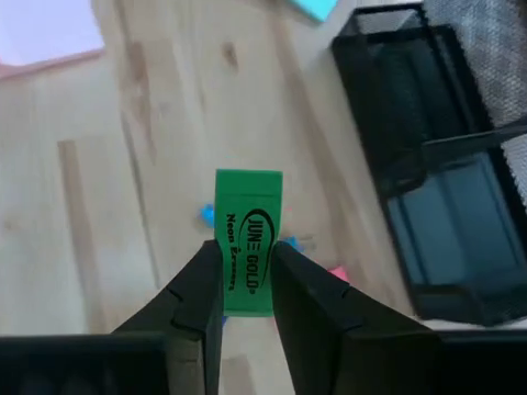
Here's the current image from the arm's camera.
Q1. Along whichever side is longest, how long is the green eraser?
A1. At its longest, the green eraser measures roughly 44 mm.

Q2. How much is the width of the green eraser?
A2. The width across the green eraser works out to 16 mm.

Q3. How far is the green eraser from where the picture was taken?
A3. The green eraser sits 101 mm from the camera.

